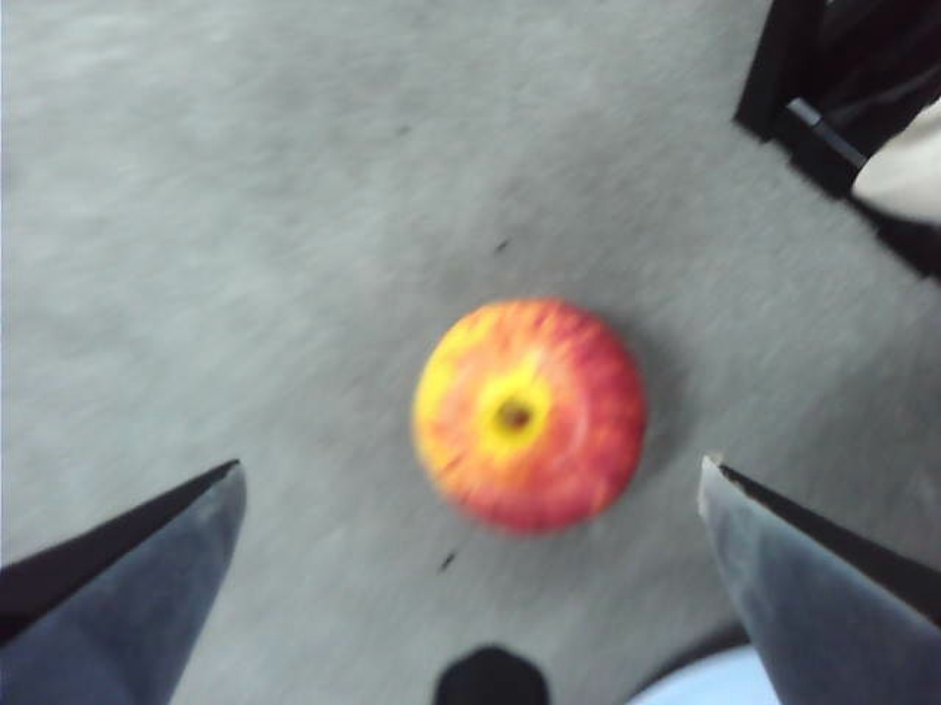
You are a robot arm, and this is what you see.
Relative to my fingers, the apple @ column 531, row 410 is on my right.
The apple @ column 531, row 410 has a depth from the camera of 18.8 centimeters.
